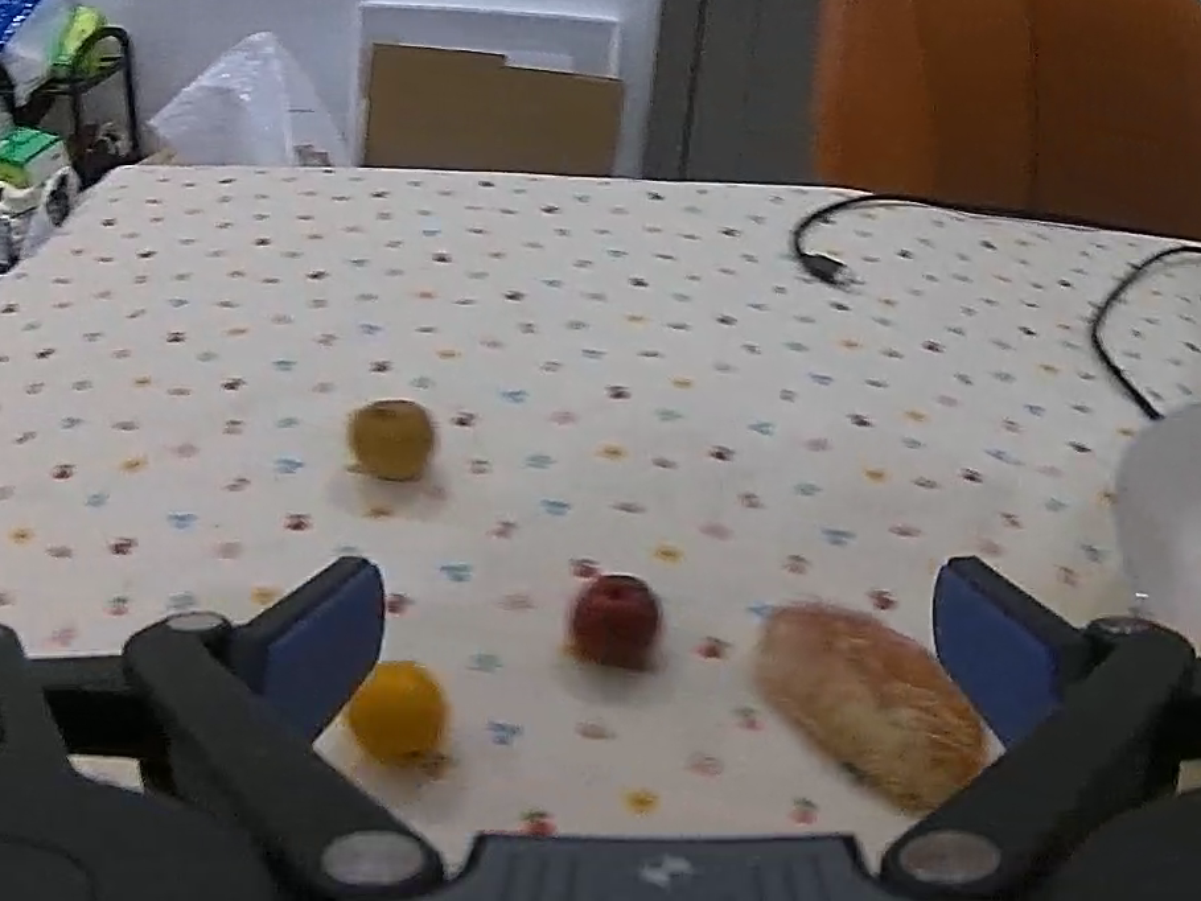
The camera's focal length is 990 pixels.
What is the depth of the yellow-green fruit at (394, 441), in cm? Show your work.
Real size ≈ 2.8 cm
Edges: (349, 441), (435, 441)
Size in pixels = 435 - 349 = 86 px
Distance from the camera = focal length * real size / size in pixels = 990 * 2.8 / 86 = 32.2 cm
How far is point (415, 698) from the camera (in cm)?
21.4
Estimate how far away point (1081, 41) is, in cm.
69.6
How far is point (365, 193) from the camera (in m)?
0.487
